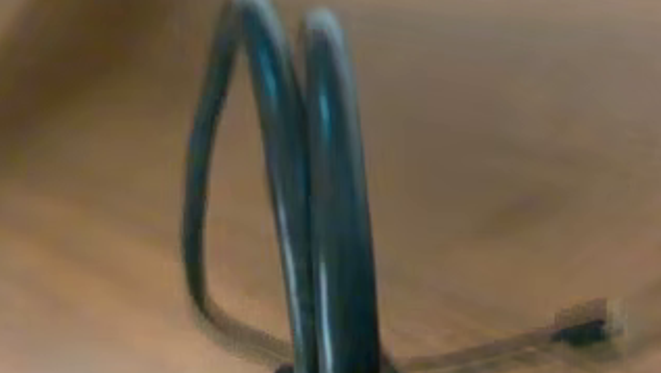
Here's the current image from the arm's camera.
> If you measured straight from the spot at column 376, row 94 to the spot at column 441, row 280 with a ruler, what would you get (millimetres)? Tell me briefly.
It comes to 181 millimeters.
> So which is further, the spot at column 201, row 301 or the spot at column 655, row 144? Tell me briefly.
Looks like the spot at column 201, row 301.
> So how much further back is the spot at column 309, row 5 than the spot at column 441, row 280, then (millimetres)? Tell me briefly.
The spot at column 309, row 5 is 212 millimeters farther back.
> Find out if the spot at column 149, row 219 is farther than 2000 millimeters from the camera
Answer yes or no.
no
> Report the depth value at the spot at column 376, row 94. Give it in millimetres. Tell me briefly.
That's 561 millimeters.
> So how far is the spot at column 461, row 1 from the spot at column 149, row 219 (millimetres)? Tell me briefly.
That's roughly 339 millimeters.
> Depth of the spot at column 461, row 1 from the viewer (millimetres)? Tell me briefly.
About 563 millimeters from the camera.
